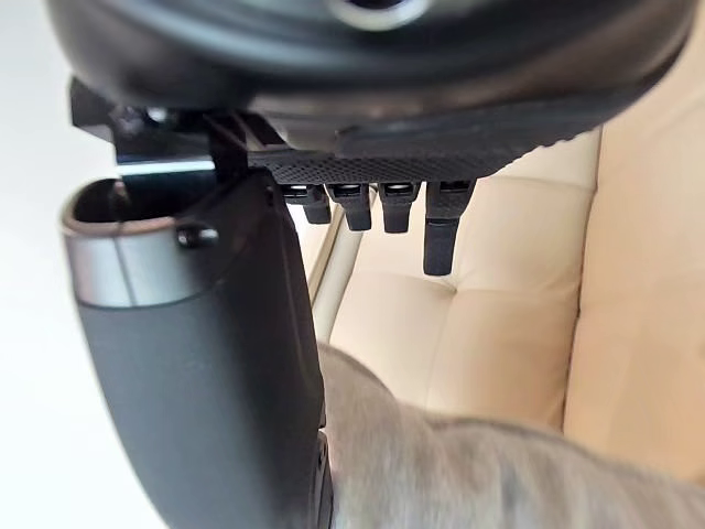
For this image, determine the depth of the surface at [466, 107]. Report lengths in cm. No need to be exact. ~5 cm.
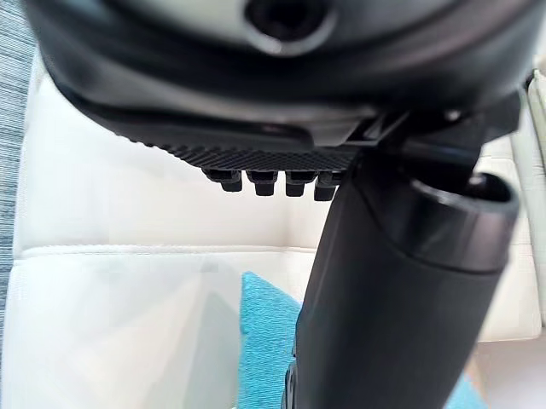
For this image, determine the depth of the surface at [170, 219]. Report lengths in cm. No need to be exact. ~23 cm.
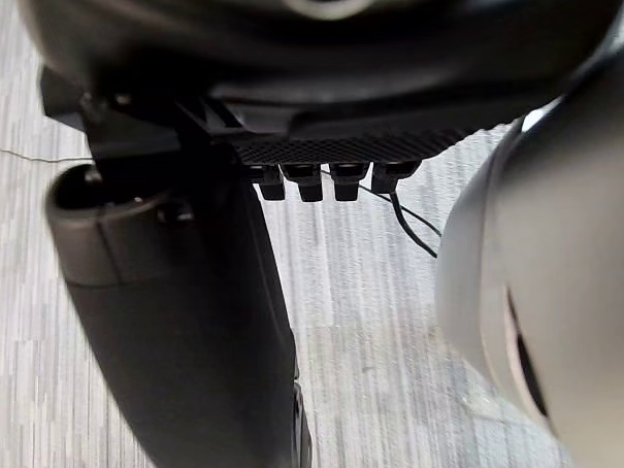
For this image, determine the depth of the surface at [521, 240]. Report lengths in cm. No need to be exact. ~9 cm.
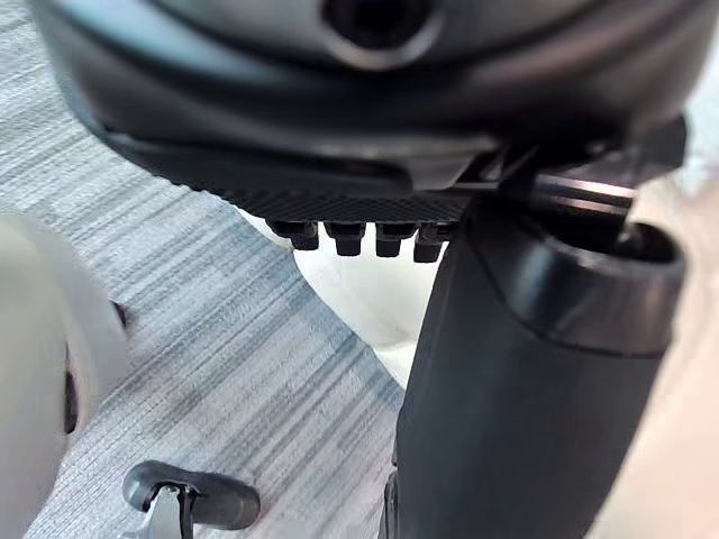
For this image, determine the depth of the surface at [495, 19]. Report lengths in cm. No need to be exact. ~4 cm.
